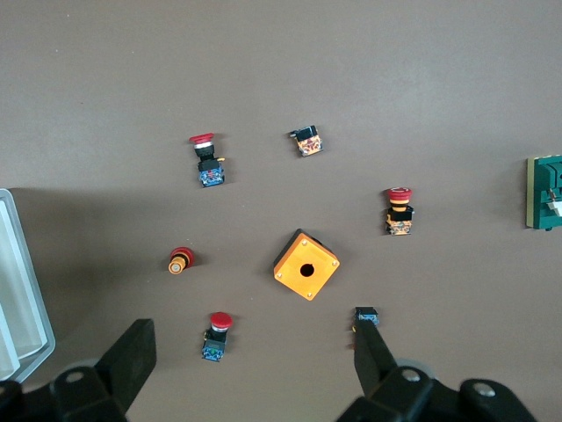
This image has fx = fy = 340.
Taking depth into account, point <110, 192> and point <202, 37> are 27.9 centimeters apart.
Taking depth into account, point <264, 85> and point <302, 377> are 52.1 centimeters apart.
Taking depth into account, point <42, 143> and point <12, 185> are 8.5 centimeters apart.
